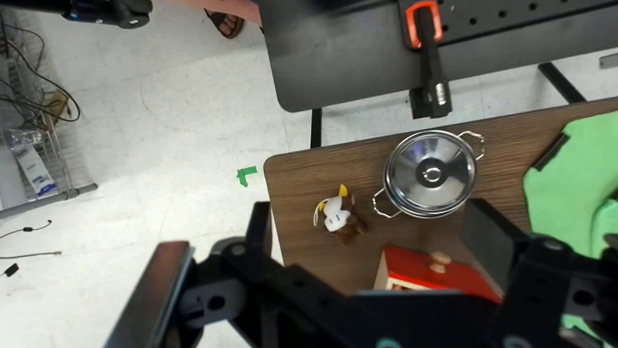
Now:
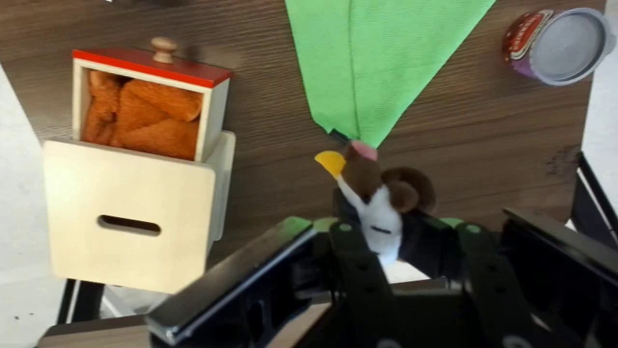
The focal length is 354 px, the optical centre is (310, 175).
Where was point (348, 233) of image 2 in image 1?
on the gripper
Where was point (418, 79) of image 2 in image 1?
out of view
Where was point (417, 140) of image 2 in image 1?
out of view
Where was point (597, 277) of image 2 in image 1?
on the gripper
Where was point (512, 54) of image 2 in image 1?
out of view
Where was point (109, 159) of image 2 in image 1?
out of view
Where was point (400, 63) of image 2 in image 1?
out of view
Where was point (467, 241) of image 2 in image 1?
on the gripper
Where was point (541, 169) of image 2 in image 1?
out of view
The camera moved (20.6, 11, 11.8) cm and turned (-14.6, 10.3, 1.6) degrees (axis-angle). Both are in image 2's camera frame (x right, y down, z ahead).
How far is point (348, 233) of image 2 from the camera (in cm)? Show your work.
In image 1: it moves with the camera, so can't triangulate
Depth by eye ≈ 12.3 cm
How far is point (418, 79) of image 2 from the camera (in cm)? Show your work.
In image 1: out of view, so can't triangulate
Depth by eye ≈ 38.3 cm
